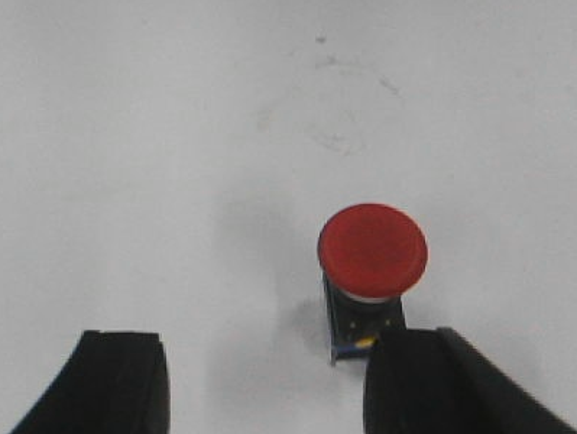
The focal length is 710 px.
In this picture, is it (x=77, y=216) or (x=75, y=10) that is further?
(x=75, y=10)

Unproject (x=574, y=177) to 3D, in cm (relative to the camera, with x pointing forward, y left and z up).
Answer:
(35.8, -14.1, 2.0)

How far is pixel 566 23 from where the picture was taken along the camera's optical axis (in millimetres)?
412

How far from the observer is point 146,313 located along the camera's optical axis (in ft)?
1.040

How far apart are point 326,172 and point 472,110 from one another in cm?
8.7

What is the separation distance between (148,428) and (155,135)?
0.286 m

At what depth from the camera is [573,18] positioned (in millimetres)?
415

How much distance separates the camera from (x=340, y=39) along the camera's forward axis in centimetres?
40.4

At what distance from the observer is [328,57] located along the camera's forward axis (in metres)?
0.397

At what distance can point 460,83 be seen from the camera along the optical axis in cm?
38.7

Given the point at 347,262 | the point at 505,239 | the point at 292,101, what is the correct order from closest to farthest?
the point at 347,262, the point at 505,239, the point at 292,101

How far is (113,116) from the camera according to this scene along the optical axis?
0.374 metres

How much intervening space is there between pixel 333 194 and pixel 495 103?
0.105m

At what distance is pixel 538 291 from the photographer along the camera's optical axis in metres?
0.325

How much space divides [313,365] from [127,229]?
109 millimetres

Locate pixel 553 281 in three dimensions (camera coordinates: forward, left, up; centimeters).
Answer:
(32.8, -11.9, -2.9)

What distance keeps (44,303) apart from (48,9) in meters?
0.193

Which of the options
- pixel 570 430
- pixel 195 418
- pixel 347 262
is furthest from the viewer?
pixel 195 418

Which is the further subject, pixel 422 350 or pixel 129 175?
pixel 129 175

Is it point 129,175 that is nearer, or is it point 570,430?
point 570,430

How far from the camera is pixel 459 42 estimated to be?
0.403 metres

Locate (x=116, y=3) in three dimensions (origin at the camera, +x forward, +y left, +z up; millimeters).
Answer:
(421, 103, 127)

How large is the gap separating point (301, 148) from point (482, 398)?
10.95 inches
